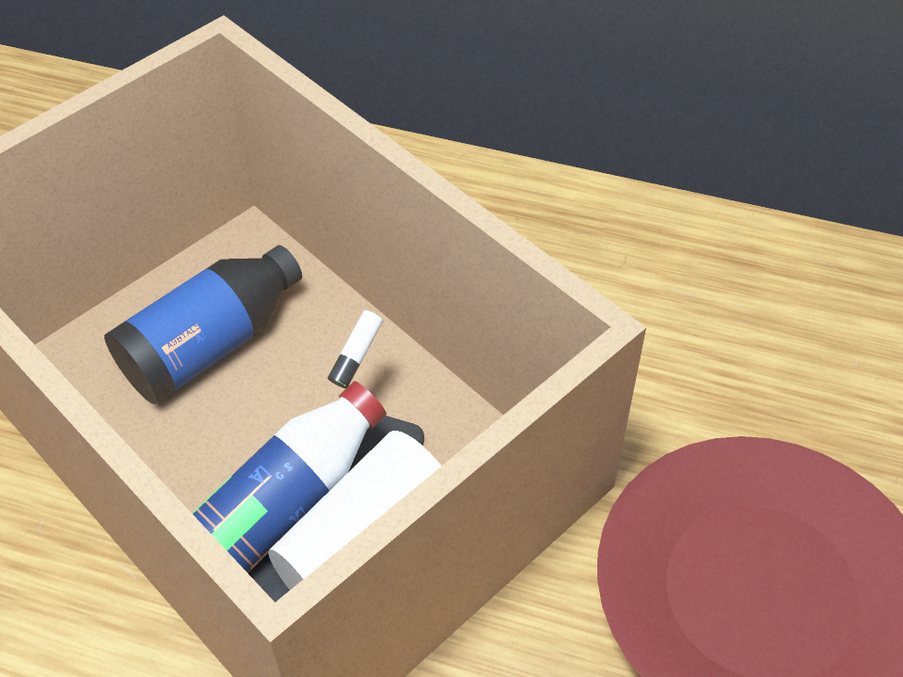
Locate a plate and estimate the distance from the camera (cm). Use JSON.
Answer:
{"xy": [753, 565], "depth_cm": 73.3}

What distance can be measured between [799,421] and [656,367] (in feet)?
0.341

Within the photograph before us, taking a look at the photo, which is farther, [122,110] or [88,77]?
[88,77]

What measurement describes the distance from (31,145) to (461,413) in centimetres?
32.8

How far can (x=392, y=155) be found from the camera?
722mm

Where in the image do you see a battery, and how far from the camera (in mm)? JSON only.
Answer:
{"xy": [355, 349], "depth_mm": 739}

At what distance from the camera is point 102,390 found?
82.0 cm

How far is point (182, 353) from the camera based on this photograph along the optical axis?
0.784 metres

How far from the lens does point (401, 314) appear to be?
836mm

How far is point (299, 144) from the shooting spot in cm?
80.2

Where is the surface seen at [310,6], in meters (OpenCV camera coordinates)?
(-0.131, -0.310, 1.094)

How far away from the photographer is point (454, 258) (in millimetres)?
728

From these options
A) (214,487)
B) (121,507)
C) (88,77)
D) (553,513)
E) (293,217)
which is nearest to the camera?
(121,507)

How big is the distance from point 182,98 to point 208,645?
0.366 m

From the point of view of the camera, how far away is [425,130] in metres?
1.172

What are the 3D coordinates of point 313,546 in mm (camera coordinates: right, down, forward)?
(-79, 120, 674)

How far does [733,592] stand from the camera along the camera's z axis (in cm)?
72.2

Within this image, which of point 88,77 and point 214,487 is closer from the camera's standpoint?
point 214,487

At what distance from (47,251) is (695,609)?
0.488 meters
